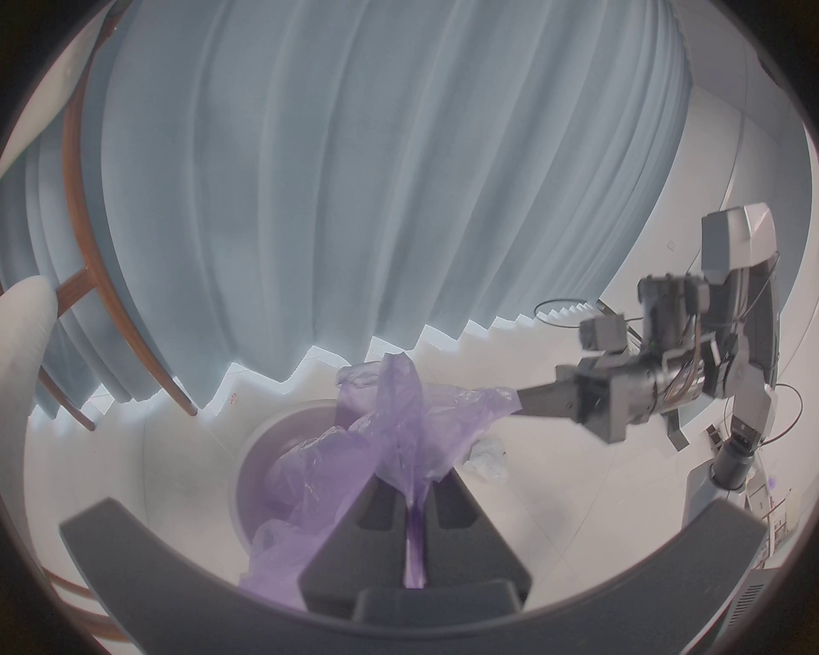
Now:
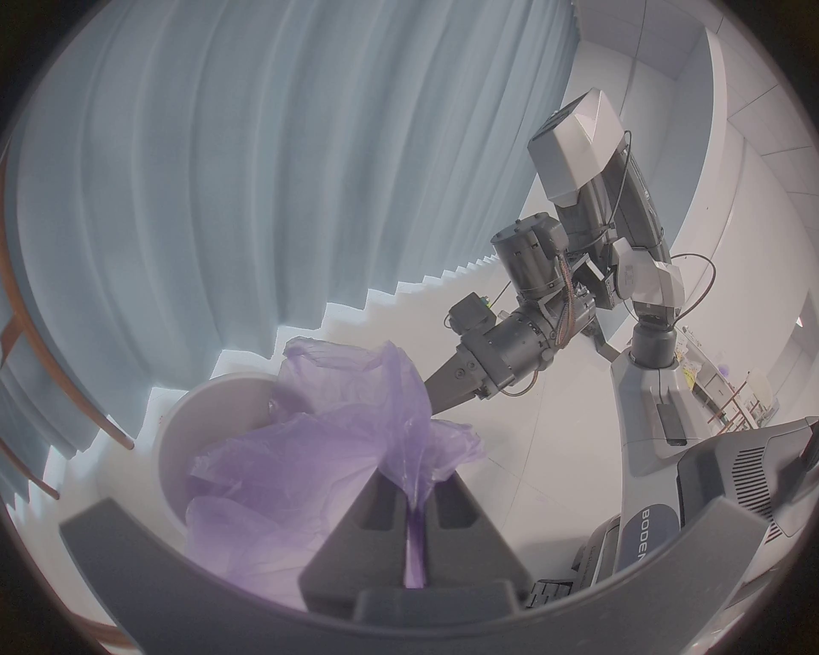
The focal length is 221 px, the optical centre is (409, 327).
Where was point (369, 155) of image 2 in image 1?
[505, 187]
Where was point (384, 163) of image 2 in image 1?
[519, 198]
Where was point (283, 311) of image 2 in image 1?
[381, 325]
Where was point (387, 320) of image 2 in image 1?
[476, 354]
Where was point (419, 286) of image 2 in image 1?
[511, 324]
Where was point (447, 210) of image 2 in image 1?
[559, 253]
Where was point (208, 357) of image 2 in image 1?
[297, 350]
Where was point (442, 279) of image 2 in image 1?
[534, 320]
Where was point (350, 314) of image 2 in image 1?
[443, 341]
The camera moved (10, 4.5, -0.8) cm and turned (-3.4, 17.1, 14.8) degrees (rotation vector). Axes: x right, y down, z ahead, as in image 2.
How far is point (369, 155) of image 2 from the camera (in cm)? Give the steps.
Match in image 1: (505, 187)
Lens distortion: too large to triangulate
Depth ≈ 48.6 cm
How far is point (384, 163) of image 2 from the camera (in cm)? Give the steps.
Match in image 1: (519, 198)
Lens distortion: too large to triangulate
Depth ≈ 50.4 cm
